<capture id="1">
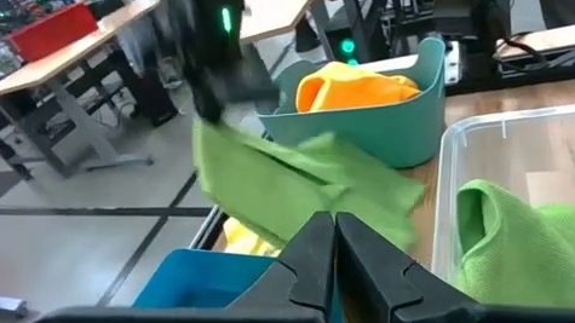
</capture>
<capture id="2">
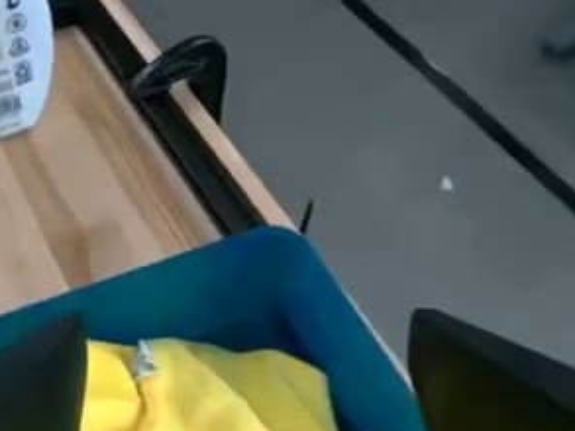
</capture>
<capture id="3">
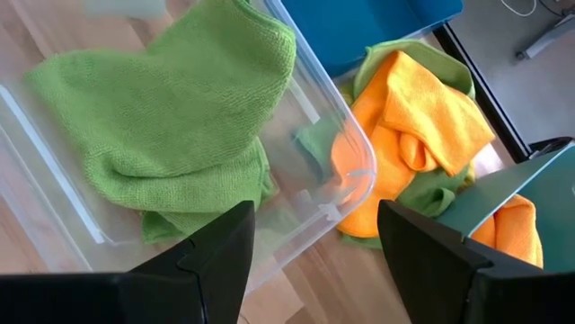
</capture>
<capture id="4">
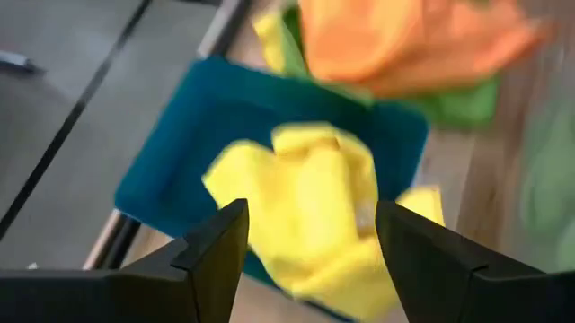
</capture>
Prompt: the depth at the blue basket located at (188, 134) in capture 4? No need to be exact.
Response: roughly 0.3 metres

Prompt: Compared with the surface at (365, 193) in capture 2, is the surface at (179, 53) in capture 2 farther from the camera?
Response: no

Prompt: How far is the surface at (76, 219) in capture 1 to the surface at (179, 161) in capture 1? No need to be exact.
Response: roughly 0.8 metres

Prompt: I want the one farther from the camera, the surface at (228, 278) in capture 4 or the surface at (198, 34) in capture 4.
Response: the surface at (198, 34) in capture 4

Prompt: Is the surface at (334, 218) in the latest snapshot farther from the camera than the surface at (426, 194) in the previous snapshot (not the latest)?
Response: no

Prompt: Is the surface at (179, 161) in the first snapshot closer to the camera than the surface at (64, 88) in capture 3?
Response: no

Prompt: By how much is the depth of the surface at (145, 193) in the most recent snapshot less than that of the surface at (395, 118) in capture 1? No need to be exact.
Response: 0.2 metres

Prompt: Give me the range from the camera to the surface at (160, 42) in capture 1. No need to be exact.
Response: roughly 0.3 metres

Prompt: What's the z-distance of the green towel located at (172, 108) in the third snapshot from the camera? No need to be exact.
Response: roughly 0.2 metres

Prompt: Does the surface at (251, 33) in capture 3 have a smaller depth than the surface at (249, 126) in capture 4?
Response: yes

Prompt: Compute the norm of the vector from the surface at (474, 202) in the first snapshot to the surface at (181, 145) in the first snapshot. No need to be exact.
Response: roughly 3.0 metres

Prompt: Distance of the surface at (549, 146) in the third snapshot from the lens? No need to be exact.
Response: roughly 0.5 metres

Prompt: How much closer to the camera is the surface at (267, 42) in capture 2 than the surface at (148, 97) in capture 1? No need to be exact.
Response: 1.5 metres

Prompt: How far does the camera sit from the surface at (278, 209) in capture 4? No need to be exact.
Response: roughly 0.2 metres

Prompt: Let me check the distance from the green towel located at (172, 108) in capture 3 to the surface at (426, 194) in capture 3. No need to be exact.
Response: roughly 0.3 metres

